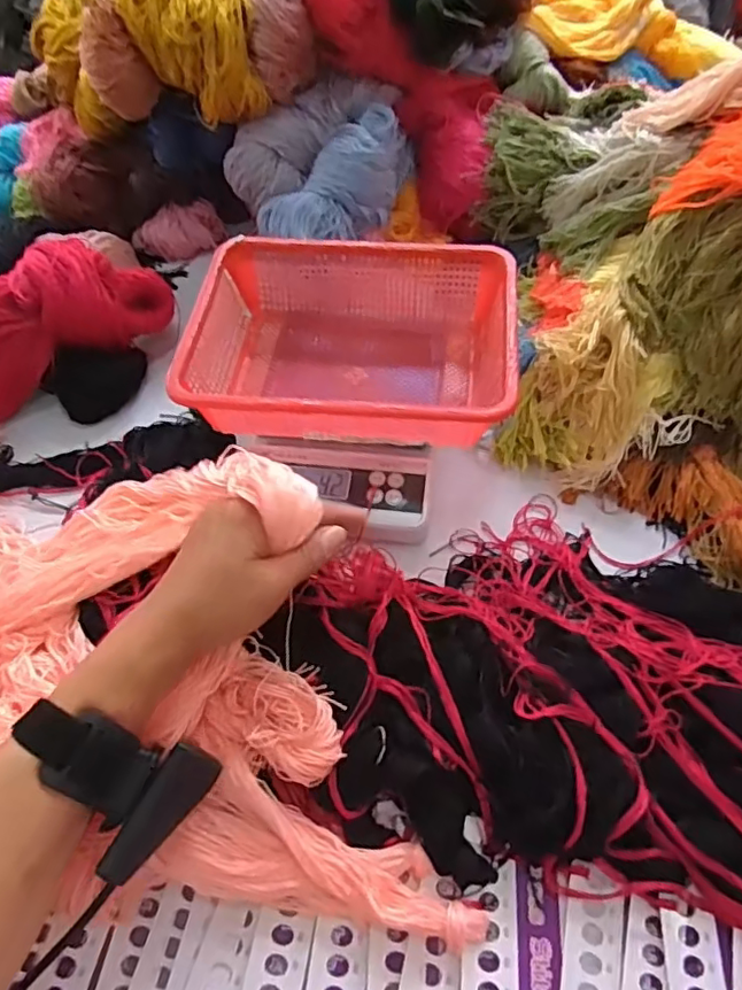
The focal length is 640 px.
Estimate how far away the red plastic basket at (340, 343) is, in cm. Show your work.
Edges: (174, 352), (518, 365)
True size ≈ 28.0 cm
Size in the image = √((518 - 174)² + (365 - 352)²) = 344 px
Depth = focal length · true size / size in the image = 640 · 28.0 / 344 = 52.1 cm
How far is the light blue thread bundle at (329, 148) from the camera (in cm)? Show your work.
Edges: (224, 157), (413, 157)
True size ≈ 18.0 cm
Size in the image = 413 - 224 = 189 px
Depth = focal length · true size / size in the image = 640 · 18.0 / 189 = 61.0 cm
